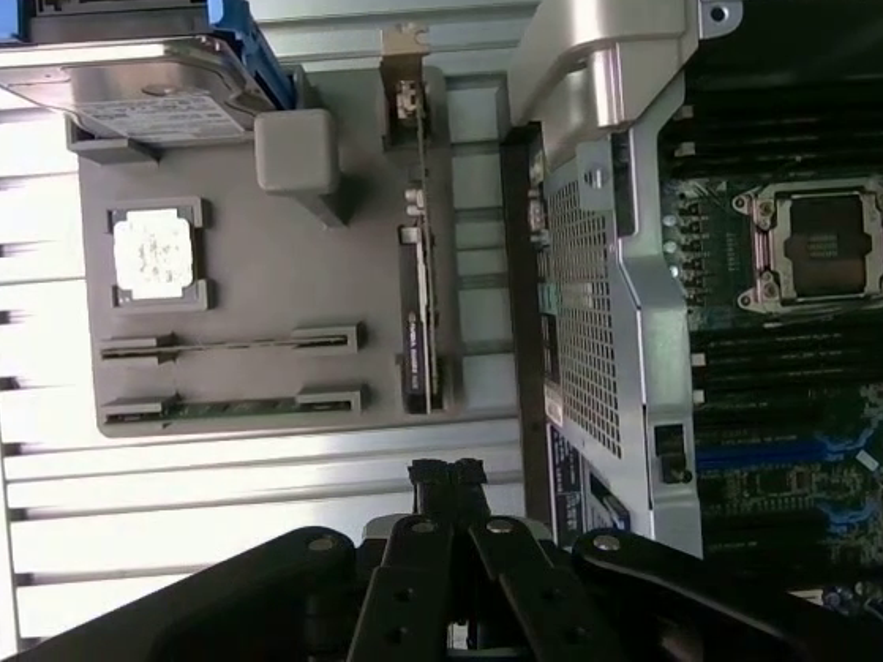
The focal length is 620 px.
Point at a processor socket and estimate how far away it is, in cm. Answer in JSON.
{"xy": [822, 234], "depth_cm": 35.2}
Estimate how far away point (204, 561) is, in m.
0.375
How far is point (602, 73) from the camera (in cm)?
21.1
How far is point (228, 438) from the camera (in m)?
0.374
